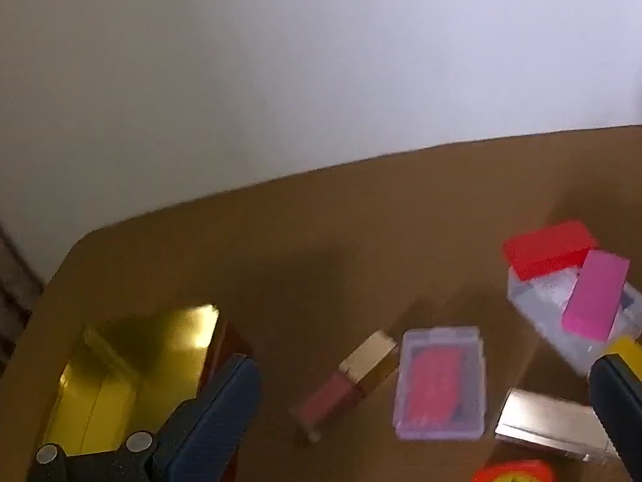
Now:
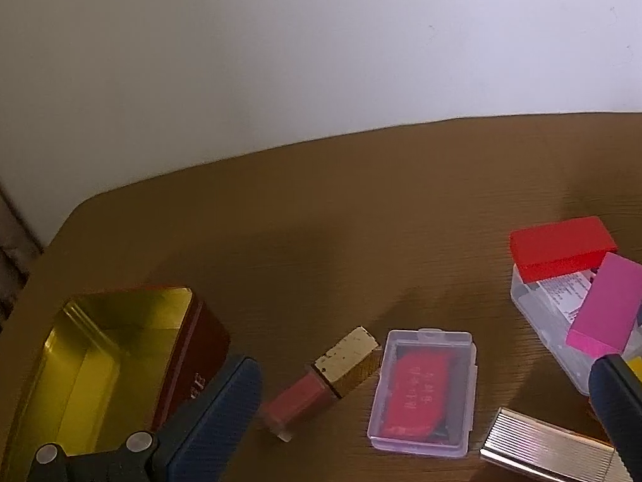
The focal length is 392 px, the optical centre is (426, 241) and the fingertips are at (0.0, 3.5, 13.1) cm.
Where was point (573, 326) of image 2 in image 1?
[565, 314]
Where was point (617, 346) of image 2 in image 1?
[604, 328]
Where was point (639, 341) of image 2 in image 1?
[623, 322]
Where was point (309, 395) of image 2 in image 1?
[336, 396]
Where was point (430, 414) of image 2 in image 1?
[447, 403]
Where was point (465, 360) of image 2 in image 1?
[474, 354]
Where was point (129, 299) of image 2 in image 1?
[150, 324]
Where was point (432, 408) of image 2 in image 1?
[449, 397]
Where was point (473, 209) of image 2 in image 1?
[469, 224]
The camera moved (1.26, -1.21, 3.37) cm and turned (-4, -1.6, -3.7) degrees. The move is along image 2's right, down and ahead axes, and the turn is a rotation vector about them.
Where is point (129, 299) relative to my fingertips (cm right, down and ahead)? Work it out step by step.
Match in image 1: (150, 324)
Lens distortion: too large to triangulate
Depth by eye ≈ 23.8 cm
Right of the camera ≈ -23.1 cm
Down from the camera ≈ 4.5 cm
Offset = (right, down, depth) - fingertips = (-23.1, 4.5, 23.8) - (0.0, 3.5, 13.1) = (-23.1, 1.0, 10.7) cm
Would the fingertips close on that exact spot? no
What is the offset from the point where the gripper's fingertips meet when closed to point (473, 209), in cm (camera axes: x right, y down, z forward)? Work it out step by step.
Match in image 1: (469, 224)
Lens distortion: small
With the camera's turn undone = (469, 224) rotated by (4, 1.6, 3.7) degrees = (482, 200)
Disparity in x = 482 - 473 = 9 px, too small to triangulate
Depth by eye ≈ 33.9 cm
Right of the camera = (x - centre x) · depth / focal length = (473 - 426) · 33.9 / 392 = 4.1 cm
Down from the camera = (y - centre y) · depth / focal length = (209 - 241) · 33.9 / 392 = -2.8 cm
Offset = (right, down, depth) - fingertips = (4.1, -2.8, 33.9) - (0.0, 3.5, 13.1) = (4.1, -6.3, 20.8) cm
Would the fingertips close on that exact spot? no
